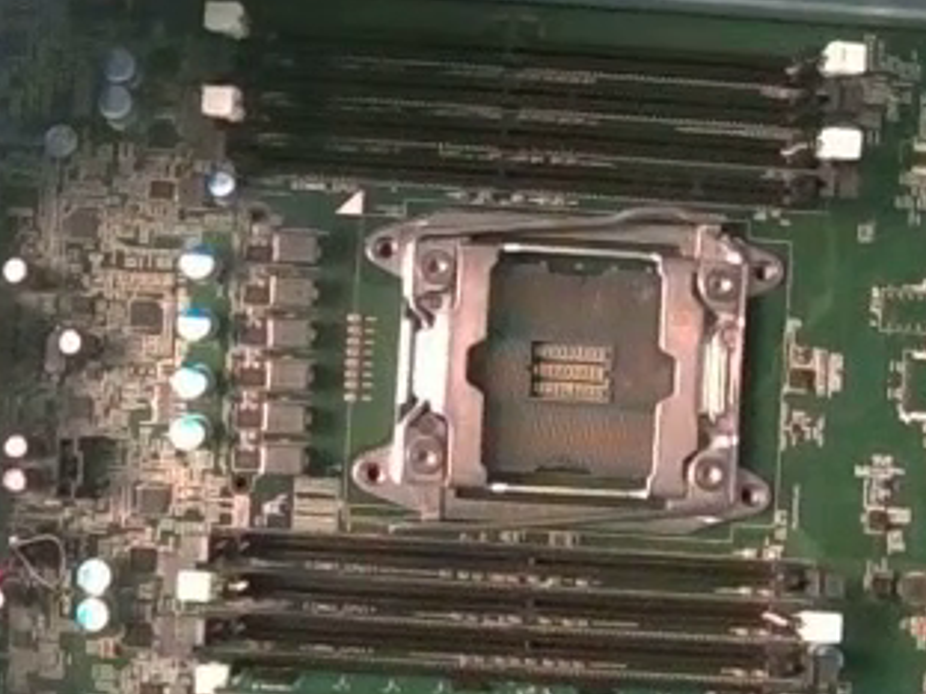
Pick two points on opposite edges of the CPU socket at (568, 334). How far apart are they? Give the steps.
Actual size ≈ 7.5 cm
Edge pixels: (568, 217), (568, 520)
Size in pixels = 520 - 217 = 303 px
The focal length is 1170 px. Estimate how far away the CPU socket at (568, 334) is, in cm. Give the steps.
Distance = focal length × actual size / size in pixels = 1170 × 7.5 / 303 = 29.0 cm
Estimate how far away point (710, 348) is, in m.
0.290
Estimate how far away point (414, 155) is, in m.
0.291
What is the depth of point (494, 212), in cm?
29.1
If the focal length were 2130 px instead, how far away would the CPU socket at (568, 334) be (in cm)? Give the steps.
Distance = focal length × actual size / size in pixels = 2130 × 7.5 / 303 = 52.7 cm
